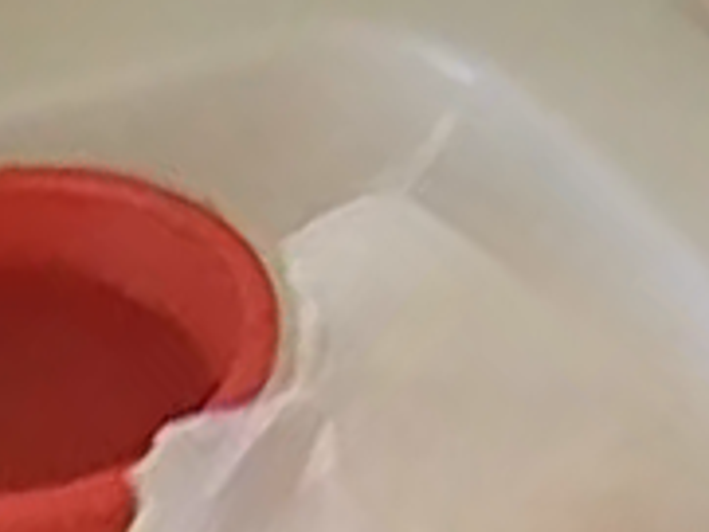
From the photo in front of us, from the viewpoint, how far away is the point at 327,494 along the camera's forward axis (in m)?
0.464

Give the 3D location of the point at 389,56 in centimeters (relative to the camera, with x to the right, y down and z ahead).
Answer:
(1.6, -9.3, 101.5)

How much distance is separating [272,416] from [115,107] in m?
0.537

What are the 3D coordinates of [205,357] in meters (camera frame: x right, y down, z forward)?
(-0.058, 0.036, 0.882)

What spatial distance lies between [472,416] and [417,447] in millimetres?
13

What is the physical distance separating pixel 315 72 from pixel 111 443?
21.1 centimetres

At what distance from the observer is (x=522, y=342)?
0.471 meters

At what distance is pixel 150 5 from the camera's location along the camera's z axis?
0.991m

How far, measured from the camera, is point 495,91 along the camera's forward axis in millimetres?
1016

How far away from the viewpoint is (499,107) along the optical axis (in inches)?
39.94

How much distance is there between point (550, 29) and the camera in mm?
1021

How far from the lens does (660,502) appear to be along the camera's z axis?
48.4 centimetres

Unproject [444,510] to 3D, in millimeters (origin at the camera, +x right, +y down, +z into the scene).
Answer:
(18, 49, 466)

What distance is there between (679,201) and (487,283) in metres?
0.530

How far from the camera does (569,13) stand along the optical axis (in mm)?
1025

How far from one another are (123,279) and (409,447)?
1.371 ft

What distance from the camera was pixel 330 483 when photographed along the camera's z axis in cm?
46.4
